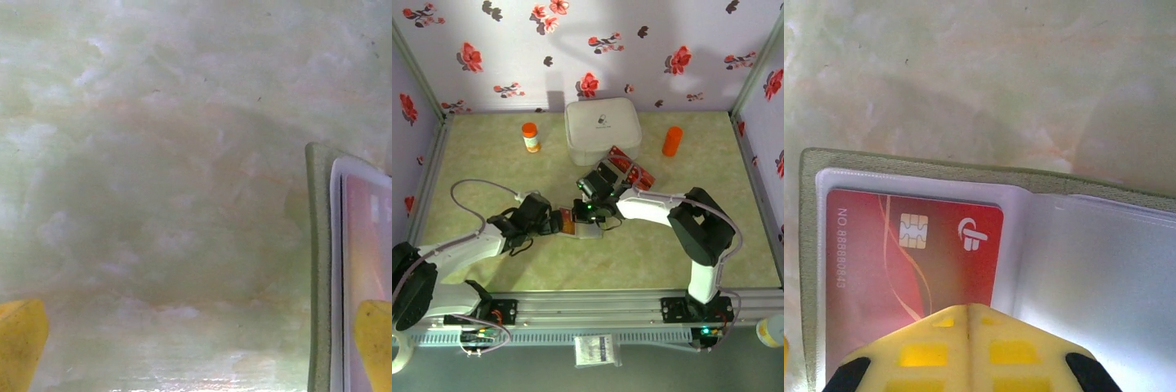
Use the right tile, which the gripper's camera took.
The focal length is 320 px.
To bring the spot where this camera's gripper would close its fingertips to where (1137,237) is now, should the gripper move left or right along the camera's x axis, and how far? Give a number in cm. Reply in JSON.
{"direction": "right", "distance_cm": 4.9}

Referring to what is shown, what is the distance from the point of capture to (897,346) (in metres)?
0.068

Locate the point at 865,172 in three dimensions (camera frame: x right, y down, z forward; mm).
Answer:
(-36, -8, 97)

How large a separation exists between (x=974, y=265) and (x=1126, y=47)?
78 mm

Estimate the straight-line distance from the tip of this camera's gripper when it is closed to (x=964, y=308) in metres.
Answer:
0.008

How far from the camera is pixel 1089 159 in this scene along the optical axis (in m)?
0.102

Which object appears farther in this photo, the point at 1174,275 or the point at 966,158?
the point at 966,158

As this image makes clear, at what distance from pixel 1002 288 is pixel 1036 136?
0.170 feet

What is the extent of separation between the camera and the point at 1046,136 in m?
0.107

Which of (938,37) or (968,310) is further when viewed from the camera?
(938,37)

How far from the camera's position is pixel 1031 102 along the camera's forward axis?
0.108m

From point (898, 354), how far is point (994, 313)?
27mm

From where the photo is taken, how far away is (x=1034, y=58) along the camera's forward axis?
105 mm

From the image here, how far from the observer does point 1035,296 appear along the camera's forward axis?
0.346 ft

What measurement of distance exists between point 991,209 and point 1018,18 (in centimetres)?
6.4

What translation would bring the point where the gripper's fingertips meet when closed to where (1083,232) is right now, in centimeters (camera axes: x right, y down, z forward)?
(3.5, -2.5, 0.7)

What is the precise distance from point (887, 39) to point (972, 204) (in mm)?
85

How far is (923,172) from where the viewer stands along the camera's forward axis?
98 mm

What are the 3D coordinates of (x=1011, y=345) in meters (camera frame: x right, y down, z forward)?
(0.007, 0.034, 0.072)

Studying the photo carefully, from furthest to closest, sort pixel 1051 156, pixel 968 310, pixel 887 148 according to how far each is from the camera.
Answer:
pixel 887 148
pixel 1051 156
pixel 968 310

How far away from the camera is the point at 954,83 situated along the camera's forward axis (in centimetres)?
12.0

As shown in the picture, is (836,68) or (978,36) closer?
(978,36)

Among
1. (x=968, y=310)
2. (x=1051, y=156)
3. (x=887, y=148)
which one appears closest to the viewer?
(x=968, y=310)

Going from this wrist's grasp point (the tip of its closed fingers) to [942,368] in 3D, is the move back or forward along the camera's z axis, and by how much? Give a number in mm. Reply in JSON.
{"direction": "back", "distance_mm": 33}

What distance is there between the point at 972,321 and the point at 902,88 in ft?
0.321

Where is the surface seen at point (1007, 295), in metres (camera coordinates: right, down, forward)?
(0.009, 0.033, 0.105)

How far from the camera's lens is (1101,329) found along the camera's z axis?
0.099 metres
